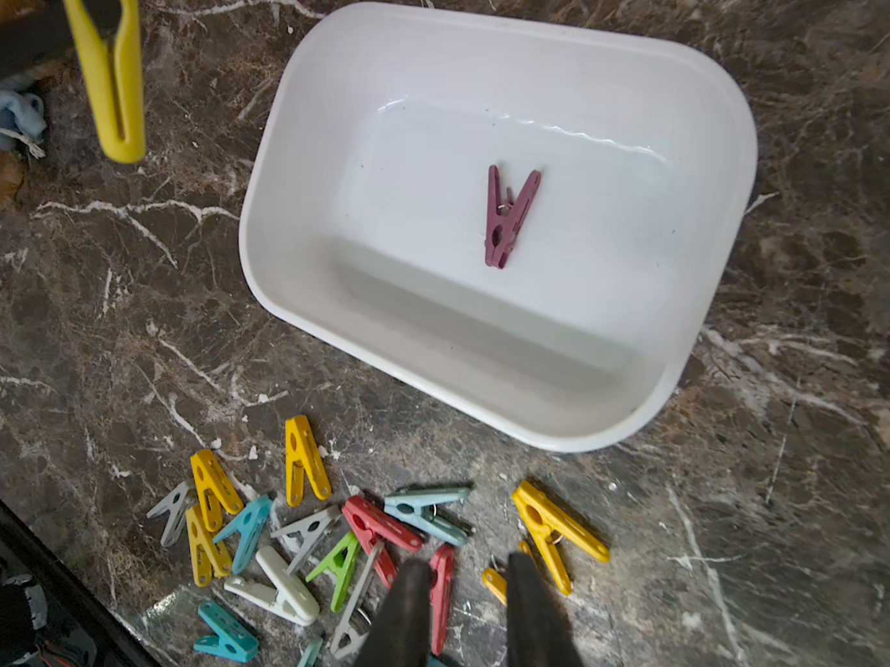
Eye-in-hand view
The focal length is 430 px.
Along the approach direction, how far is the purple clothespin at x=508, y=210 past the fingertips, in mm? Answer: 197 millimeters or so.
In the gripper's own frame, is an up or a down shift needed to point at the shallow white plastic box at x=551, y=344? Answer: Move the gripper down.
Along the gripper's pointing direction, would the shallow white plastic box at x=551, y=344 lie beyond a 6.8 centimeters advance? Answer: yes
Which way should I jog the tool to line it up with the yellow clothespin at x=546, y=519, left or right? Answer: Right, as far as I can tell.
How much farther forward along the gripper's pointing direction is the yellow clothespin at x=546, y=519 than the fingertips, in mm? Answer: Estimated 104 millimeters.
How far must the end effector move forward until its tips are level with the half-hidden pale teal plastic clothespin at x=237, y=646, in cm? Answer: 11.9 centimeters more.
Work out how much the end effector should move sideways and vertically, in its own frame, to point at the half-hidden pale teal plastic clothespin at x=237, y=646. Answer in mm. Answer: It's 164 millimeters left and 236 millimeters down.
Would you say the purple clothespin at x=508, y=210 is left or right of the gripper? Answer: Right, I think.
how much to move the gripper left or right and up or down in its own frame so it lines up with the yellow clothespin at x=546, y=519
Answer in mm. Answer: Shift 42 millimeters right and 100 millimeters down.
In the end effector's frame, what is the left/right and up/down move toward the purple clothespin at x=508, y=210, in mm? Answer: It's 23 millimeters right and 34 millimeters up in the gripper's frame.
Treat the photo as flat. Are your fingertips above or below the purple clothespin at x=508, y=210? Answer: The fingertips appear below the purple clothespin at x=508, y=210 in the photo.
